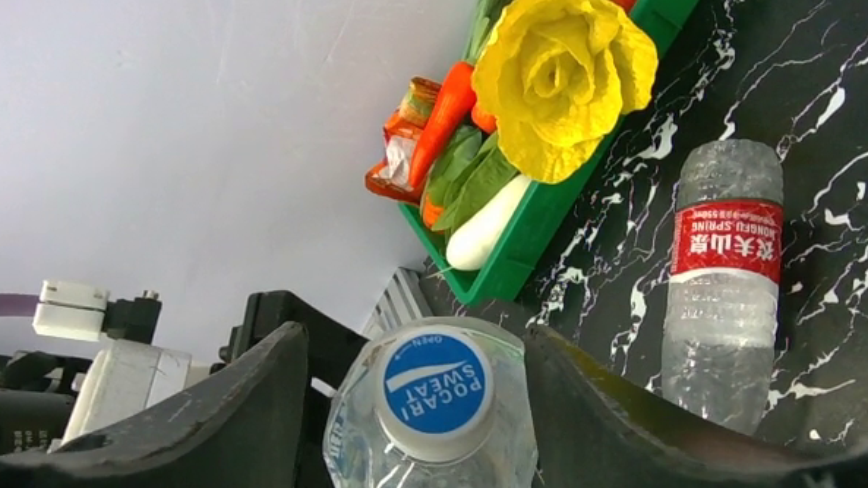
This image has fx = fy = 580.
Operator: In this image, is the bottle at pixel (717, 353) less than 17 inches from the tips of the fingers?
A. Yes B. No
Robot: A.
